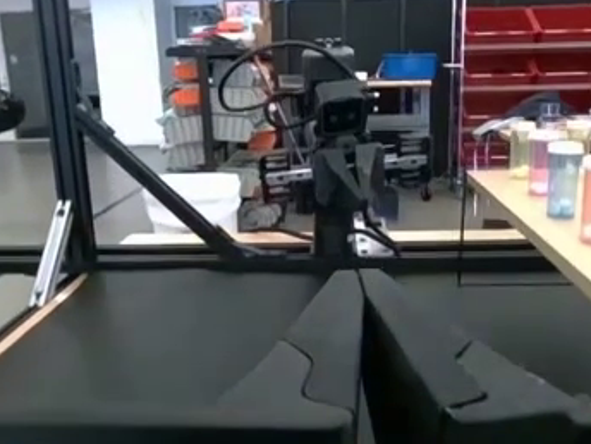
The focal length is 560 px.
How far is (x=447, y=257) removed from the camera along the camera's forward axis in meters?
0.752

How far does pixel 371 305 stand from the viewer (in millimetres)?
88

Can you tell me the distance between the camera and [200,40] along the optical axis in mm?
2762

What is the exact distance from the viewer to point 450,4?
4211 mm

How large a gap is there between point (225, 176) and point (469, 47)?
7.764ft

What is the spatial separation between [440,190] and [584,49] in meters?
1.455

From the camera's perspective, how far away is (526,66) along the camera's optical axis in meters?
4.001

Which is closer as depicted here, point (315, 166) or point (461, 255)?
point (315, 166)

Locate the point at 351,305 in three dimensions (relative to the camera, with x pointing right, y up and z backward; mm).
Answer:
(9, -13, -87)

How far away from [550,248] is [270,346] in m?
0.290

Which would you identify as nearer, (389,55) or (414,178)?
(414,178)

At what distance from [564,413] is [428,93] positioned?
442.7 centimetres

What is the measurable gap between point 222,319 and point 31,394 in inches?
8.16

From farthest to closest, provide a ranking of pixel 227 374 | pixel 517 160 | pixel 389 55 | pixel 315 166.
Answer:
1. pixel 389 55
2. pixel 517 160
3. pixel 315 166
4. pixel 227 374

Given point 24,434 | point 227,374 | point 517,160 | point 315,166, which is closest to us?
point 24,434

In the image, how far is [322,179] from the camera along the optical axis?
1.862ft

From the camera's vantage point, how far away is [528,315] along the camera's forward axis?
0.620m

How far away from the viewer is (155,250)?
826mm

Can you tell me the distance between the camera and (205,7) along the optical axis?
16.007 ft

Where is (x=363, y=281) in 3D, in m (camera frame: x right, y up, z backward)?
(0.012, -0.010, -0.098)

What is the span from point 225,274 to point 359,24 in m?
3.954

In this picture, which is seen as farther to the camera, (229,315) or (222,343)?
(229,315)

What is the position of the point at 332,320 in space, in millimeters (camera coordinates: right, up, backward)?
(5, -14, -81)
